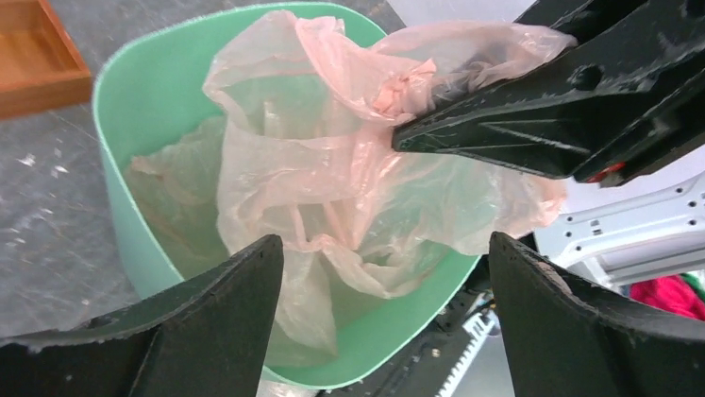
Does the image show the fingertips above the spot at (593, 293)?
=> Yes.
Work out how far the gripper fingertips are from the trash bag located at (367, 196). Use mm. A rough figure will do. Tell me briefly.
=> Approximately 39 millimeters.
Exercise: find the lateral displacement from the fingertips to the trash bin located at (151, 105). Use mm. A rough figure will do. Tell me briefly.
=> 134 millimeters left, more or less.
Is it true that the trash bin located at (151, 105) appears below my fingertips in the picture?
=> No.
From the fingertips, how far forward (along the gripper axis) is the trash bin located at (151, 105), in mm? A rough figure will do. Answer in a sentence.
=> It's 107 millimeters.
